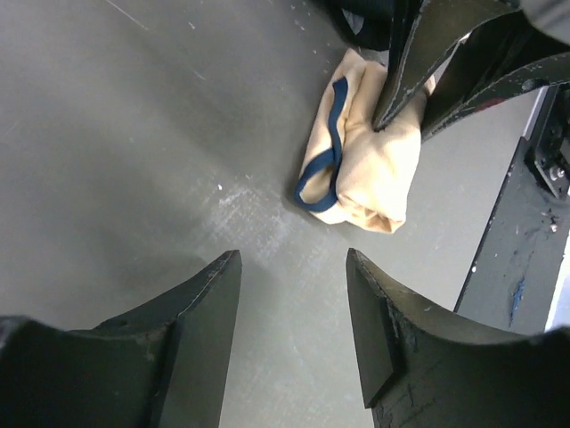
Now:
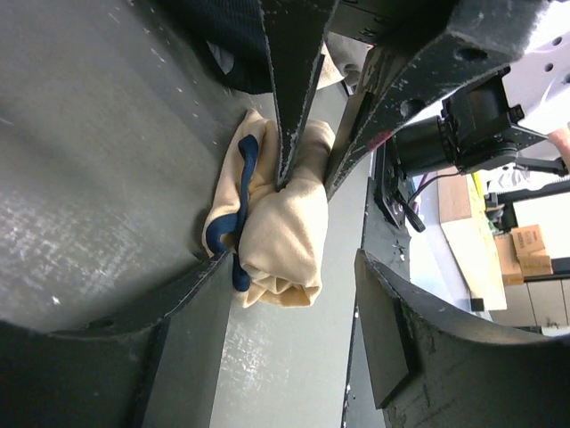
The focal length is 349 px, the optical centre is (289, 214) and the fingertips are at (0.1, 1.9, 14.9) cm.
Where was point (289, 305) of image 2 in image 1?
[373, 229]
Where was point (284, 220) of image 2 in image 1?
[377, 159]
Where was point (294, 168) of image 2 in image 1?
[396, 114]
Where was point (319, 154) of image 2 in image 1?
[419, 101]
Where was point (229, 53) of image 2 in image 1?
[360, 17]
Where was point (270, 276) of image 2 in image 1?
[359, 206]
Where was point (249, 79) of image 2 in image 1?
[376, 38]
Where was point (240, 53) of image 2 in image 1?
[369, 16]
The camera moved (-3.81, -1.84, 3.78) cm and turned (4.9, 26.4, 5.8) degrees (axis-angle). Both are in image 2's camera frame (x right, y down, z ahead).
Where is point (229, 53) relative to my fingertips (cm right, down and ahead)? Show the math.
In image 1: (360, 17)
Lens distortion: small
With the camera's turn undone = (360, 17) rotated by (-4.9, -26.4, -5.8) degrees = (178, 53)
Disparity in x = 178 - 229 = -51 px
Pixels from centre = 178 - 289 = -111 px
Depth = (focal length · move right - pixels from centre · move ahead) / disparity = (349 · (-3.81) - (-111) · 3.78) / (-51) = (-1329.69 - (-419.58)) / (-51) = -910.11 / (-51) = 17.8 cm
Right of the camera = (x - centre x) · depth / focal length = (229 - 289) · 17.8 / 349 = -3.1 cm
Down from the camera = (y - centre y) · depth / focal length = (53 - 214) · 17.8 / 349 = -8.2 cm
Offset = (right, down, depth) - fingertips = (-3.1, -8.2, 17.8) - (0.1, 1.9, 14.9) = (-3.2, -10.1, 2.9) cm
Would the fingertips close on that exact spot? no
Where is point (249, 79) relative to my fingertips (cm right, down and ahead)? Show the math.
In image 1: (376, 38)
Lens distortion: small
With the camera's turn undone = (376, 38) rotated by (-4.9, -26.4, -5.8) degrees = (196, 74)
Disparity in x = 196 - 249 = -53 px
Pixels from centre = 196 - 289 = -93 px
Depth = (focal length · move right - pixels from centre · move ahead) / disparity = (349 · (-3.81) - (-93) · 3.78) / (-53) = (-1329.69 - (-351.54)) / (-53) = -978.15 / (-53) = 18.5 cm
Right of the camera = (x - centre x) · depth / focal length = (249 - 289) · 18.5 / 349 = -2.1 cm
Down from the camera = (y - centre y) · depth / focal length = (79 - 214) · 18.5 / 349 = -7.2 cm
Offset = (right, down, depth) - fingertips = (-2.1, -7.2, 18.5) - (0.1, 1.9, 14.9) = (-2.2, -9.1, 3.6) cm
Would the fingertips close on that exact spot? no
